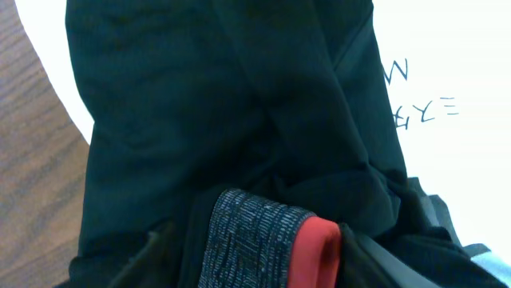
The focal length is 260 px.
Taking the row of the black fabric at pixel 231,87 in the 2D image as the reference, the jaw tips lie below it.
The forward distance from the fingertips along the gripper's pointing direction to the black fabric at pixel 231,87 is 5.7 cm.
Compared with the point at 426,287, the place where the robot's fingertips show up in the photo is higher.
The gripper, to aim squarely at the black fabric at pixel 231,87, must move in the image up.
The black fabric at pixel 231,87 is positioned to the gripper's left.
